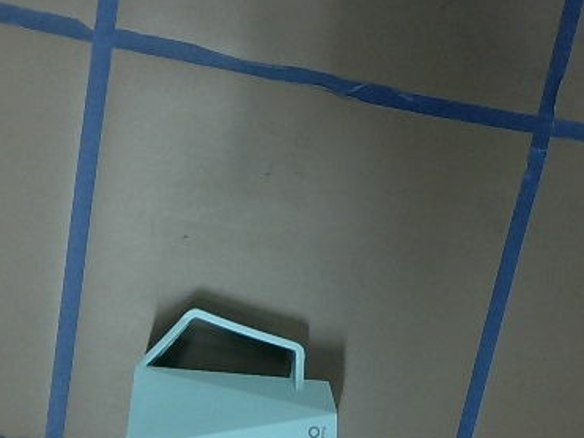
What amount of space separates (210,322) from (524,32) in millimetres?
236

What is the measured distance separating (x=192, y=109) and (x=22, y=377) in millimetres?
182

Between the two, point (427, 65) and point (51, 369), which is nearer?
point (427, 65)

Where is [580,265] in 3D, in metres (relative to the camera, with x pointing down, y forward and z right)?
(0.028, 0.424, 0.172)

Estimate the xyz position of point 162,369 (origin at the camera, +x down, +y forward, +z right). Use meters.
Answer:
(0.078, 0.385, -0.067)

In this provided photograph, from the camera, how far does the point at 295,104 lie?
39.7cm

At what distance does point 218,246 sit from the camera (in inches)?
16.29

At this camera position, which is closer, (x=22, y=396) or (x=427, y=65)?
(x=427, y=65)

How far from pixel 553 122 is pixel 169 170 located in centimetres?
21.5

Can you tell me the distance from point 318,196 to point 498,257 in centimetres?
11.2

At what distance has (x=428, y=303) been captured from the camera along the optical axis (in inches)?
16.78

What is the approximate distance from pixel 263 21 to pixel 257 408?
20.2 centimetres

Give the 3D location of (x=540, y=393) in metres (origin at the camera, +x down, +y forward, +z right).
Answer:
(0.109, 0.442, 0.155)

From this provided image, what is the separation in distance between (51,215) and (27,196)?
0.015 meters

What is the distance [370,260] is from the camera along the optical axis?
419 millimetres

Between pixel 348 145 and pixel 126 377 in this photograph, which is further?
pixel 126 377

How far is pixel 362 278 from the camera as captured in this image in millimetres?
421

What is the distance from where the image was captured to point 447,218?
1.360 feet

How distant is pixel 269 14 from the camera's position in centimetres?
38.6

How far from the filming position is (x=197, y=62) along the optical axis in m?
0.390

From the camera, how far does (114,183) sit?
40.4 cm
